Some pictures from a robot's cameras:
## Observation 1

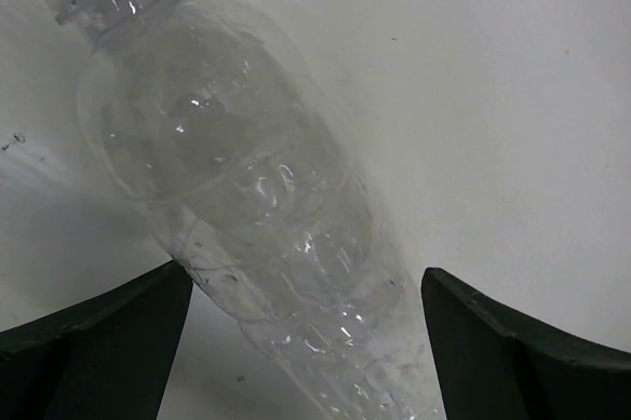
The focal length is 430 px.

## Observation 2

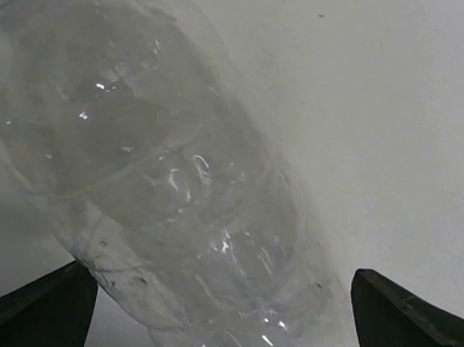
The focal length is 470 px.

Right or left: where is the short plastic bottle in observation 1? left
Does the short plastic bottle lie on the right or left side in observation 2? left
